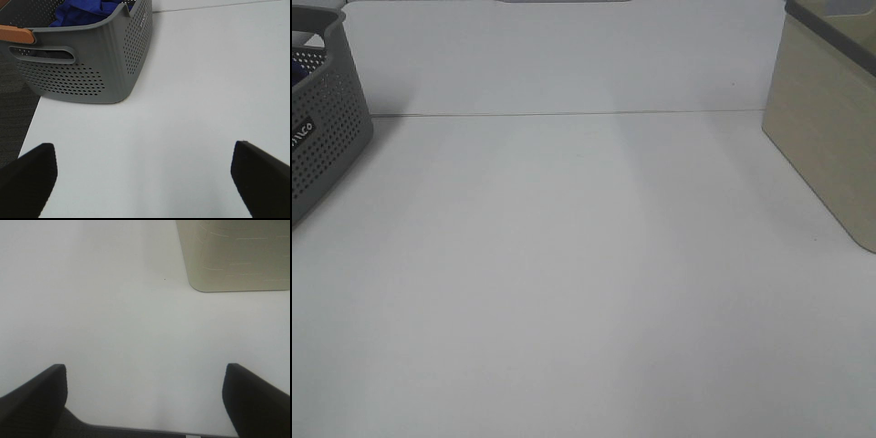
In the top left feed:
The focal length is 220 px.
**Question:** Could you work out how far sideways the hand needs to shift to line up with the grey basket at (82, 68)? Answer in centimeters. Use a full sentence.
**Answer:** Relative to the jaws, the side-to-side position of the grey basket at (82, 68) is 10.4 centimeters left.

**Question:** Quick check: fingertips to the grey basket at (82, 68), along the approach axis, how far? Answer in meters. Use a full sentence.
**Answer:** Depth-wise, along the approach, the grey basket at (82, 68) lies in front of the fingers by 0.285 meters.

